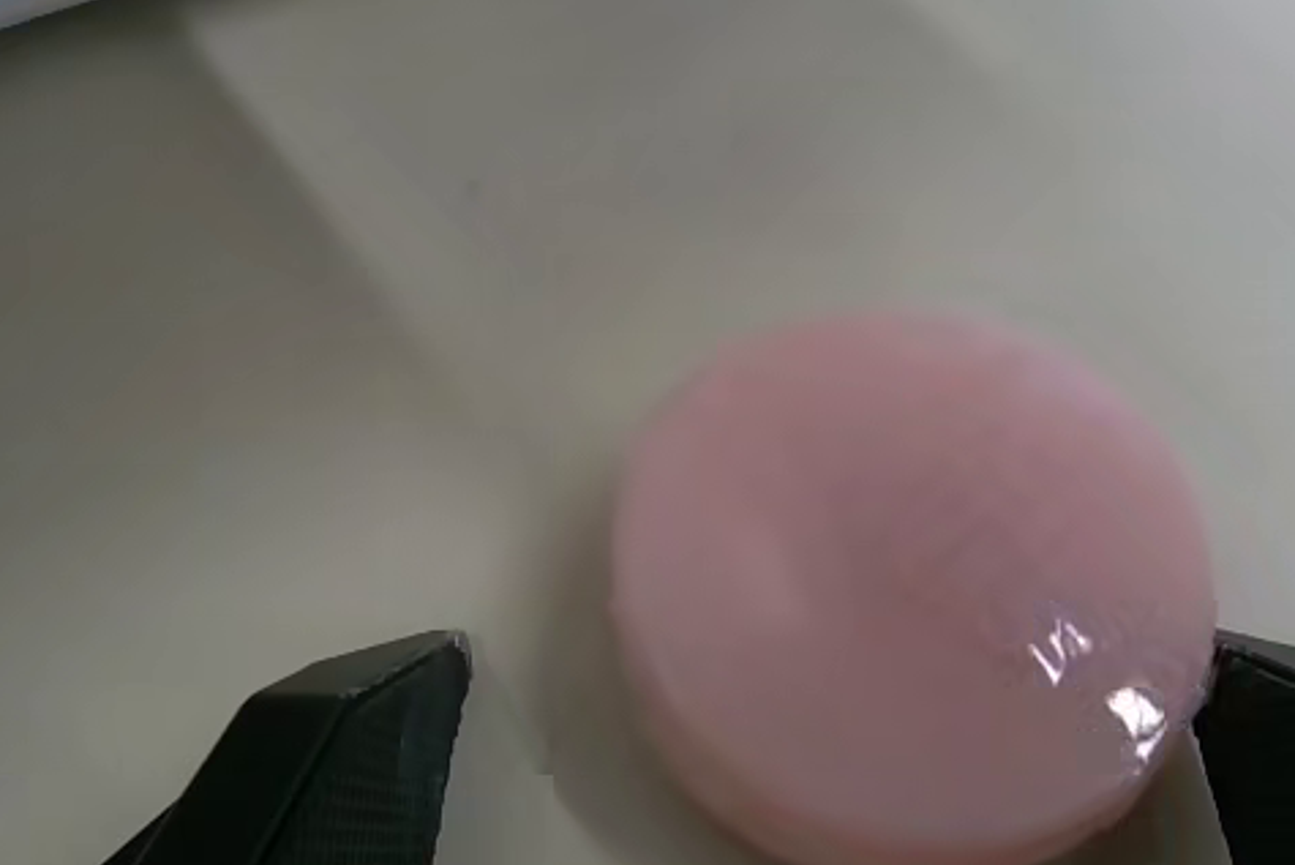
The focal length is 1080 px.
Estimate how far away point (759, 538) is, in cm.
9.1
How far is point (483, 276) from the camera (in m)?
0.124
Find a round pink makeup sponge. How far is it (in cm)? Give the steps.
Location: (911, 577)
Opposite edges: (627, 670), (1201, 527)
Span in pixels = sqrt((1201 - 627)^2 + (670 - 527)^2) = 592 px
Real span: about 5.2 cm
Distance from the camera = focal length * real span / span in pixels = 1080 * 5.2 / 592 = 9.5 cm
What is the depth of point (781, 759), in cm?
8.5
